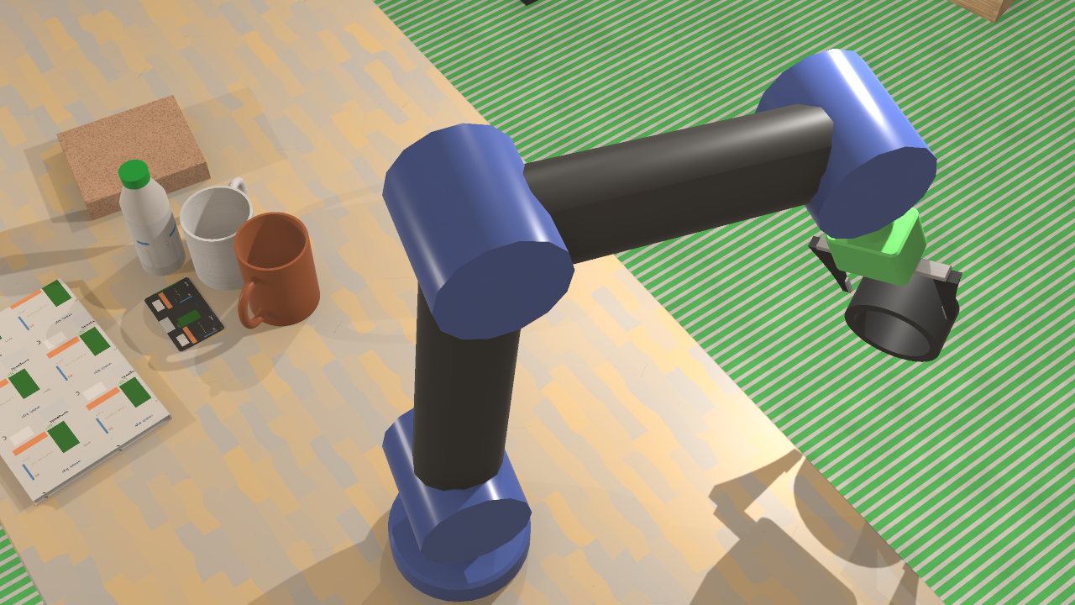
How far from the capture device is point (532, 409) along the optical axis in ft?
4.691

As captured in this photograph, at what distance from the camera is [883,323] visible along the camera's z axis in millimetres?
1349

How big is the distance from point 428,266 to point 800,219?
1.609 m

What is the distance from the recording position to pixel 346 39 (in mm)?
1749

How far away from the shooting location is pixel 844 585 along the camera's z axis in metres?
1.318

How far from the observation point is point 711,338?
2285 mm

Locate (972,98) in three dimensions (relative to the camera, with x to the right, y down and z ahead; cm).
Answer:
(82.7, -38.8, 261.4)

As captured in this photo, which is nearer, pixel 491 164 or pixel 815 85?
pixel 491 164

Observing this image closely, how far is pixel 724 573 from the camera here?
132.4 cm

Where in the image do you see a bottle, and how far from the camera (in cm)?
(149,220), 145.0 cm

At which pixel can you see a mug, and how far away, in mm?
(280, 285), 1430 mm

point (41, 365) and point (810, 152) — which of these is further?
point (41, 365)

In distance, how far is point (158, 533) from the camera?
1343 mm

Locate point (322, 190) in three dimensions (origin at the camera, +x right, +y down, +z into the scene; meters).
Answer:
(-0.250, -0.131, 1.602)

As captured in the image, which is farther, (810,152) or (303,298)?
(303,298)

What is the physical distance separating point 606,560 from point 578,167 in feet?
1.626

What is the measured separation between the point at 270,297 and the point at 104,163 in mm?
300

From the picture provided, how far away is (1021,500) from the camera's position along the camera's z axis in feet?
6.935

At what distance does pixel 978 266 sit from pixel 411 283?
4.082 ft
